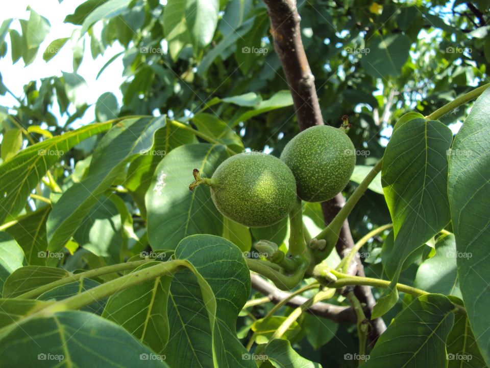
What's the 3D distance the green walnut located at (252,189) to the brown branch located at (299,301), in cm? 16.4 cm.
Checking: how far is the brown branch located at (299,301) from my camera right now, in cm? 47.3 cm.
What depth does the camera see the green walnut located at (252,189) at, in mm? 329 mm.
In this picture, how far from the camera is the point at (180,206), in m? 0.384 m.
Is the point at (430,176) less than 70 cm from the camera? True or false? True.
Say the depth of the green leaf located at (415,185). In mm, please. 321 mm.
